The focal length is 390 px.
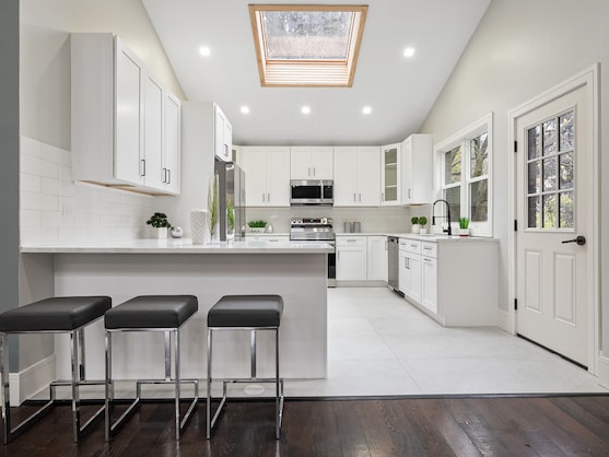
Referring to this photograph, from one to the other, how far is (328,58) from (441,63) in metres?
1.42

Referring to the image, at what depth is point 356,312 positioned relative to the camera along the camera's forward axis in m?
4.55

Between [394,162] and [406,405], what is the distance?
4.70 meters

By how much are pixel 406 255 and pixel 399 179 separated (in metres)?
1.59

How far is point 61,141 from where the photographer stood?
2.58 meters

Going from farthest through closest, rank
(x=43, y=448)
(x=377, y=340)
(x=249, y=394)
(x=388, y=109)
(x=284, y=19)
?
(x=388, y=109) → (x=284, y=19) → (x=377, y=340) → (x=249, y=394) → (x=43, y=448)

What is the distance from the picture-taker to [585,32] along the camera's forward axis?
2757mm

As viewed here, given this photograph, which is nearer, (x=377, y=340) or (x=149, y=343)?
(x=149, y=343)

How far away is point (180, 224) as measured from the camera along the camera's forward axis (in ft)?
14.0

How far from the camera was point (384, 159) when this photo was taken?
6.44 m

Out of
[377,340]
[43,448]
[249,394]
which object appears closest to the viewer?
[43,448]

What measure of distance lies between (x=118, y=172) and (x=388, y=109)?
420 centimetres

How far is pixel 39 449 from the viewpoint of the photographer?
177 cm

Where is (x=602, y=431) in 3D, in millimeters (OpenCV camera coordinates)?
(1465, 995, 1908)

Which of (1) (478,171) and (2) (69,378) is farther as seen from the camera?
(1) (478,171)

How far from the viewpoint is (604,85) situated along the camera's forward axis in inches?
96.3

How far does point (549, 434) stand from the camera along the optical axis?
1.88m

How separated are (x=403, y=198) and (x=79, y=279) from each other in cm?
476

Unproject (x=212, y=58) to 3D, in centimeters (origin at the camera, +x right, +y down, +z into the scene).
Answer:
(-111, -206, 474)

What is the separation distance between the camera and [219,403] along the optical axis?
2227 mm

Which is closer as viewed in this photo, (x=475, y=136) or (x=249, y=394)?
(x=249, y=394)

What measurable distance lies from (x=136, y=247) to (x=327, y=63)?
3.87 m

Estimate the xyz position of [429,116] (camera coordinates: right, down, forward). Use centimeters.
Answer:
(188, -169, 588)
